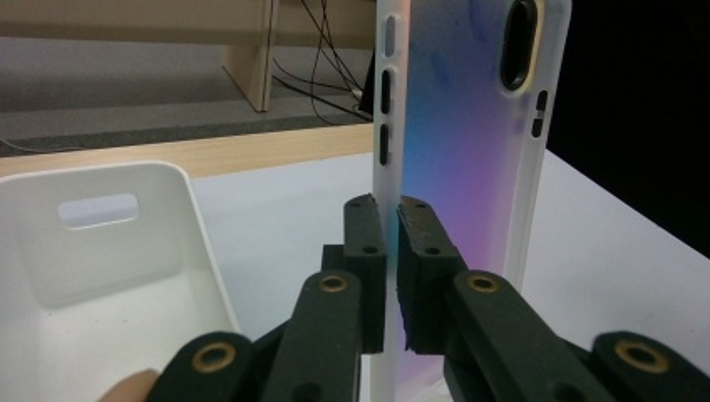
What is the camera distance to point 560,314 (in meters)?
0.336

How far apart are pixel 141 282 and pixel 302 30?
1603 mm

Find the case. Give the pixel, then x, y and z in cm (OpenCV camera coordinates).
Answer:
[469, 151], at (5.3, -2.3, 16.6)

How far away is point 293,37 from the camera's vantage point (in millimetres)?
1634

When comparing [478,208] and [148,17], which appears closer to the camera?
[478,208]

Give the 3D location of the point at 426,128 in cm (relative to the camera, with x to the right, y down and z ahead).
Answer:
(3.0, -3.0, 15.1)

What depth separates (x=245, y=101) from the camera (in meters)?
1.861

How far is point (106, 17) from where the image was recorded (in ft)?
4.120

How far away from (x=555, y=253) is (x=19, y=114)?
1.843 meters

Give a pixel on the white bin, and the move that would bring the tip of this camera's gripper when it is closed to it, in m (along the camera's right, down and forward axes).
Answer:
[108,252], offset (-0.170, 0.026, 0.122)

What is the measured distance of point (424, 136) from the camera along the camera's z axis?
15.2 centimetres

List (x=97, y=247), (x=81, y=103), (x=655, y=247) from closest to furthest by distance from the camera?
(x=97, y=247) → (x=655, y=247) → (x=81, y=103)

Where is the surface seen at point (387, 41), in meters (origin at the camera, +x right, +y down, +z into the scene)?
(0.008, -0.041, 0.093)

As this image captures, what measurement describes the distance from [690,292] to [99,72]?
2.217 m

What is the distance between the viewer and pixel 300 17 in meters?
1.586

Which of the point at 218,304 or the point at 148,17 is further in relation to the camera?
the point at 148,17

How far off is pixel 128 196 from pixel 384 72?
0.305 meters

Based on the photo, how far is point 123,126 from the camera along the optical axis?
147.9 cm

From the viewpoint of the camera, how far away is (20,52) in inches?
67.35
